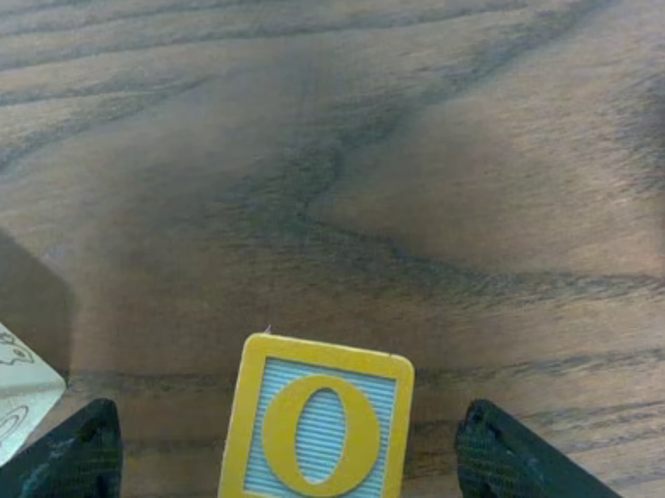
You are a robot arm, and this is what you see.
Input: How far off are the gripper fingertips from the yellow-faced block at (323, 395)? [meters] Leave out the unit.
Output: 0.010
